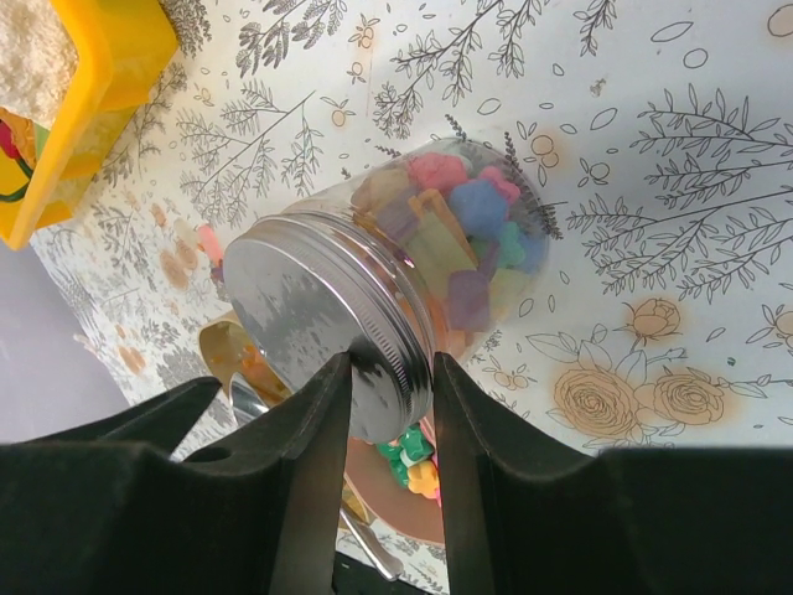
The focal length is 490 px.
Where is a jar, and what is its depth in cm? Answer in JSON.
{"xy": [403, 263], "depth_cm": 14.4}
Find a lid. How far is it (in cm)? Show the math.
Pixel: (310, 303)
Endpoints: (260, 220), (414, 422)
Size in pixels = sqrt((414 - 260)^2 + (422 - 220)^2) = 254 px
Actual size ≈ 7.8 cm
Depth = focal length * actual size / size in pixels = 490 * 7.8 / 254 = 15.0 cm
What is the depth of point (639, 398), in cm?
21.8
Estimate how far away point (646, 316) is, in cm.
19.9
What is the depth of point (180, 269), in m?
0.426
